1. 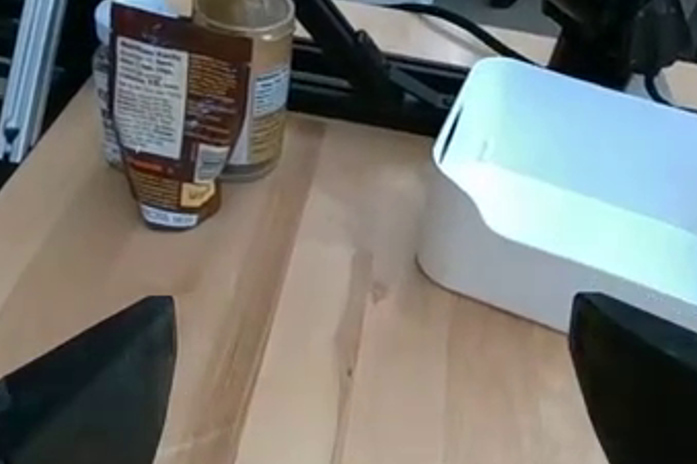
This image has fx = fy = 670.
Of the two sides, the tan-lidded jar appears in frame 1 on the left.
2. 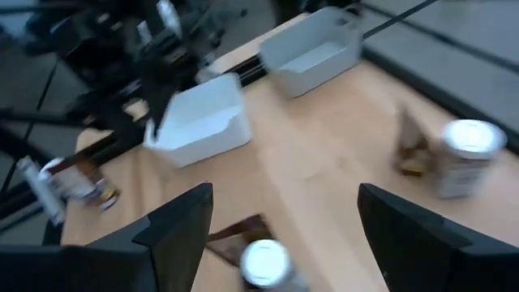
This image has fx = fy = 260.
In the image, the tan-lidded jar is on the right.
